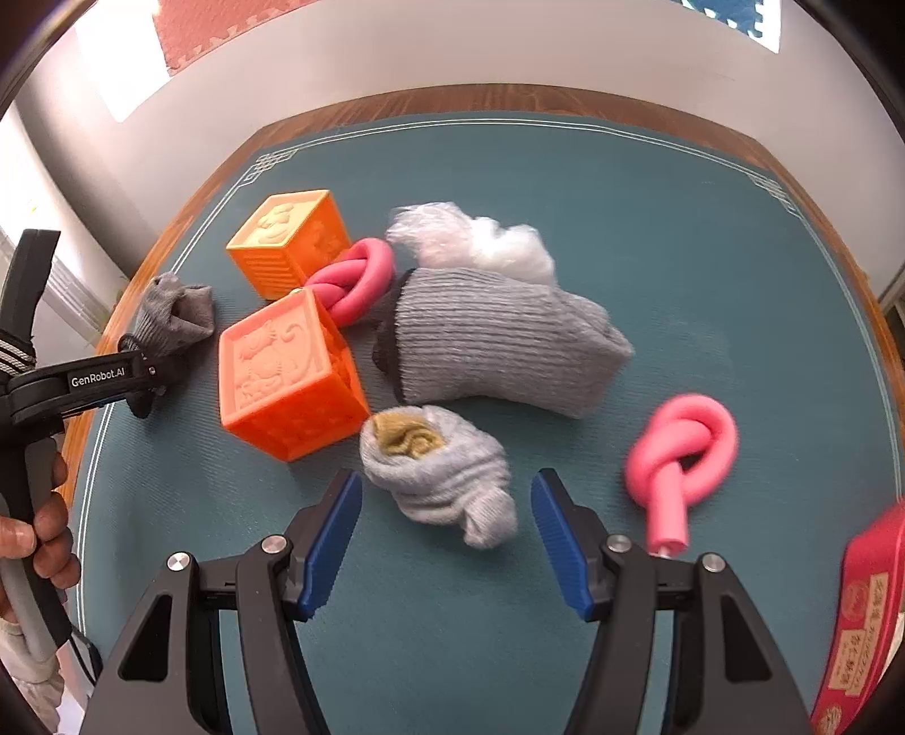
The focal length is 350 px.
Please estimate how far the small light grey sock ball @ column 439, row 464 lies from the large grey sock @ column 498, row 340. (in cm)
5.0
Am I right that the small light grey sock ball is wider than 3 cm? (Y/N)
Y
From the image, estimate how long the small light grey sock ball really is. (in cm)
6.2
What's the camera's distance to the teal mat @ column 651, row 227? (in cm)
20.7
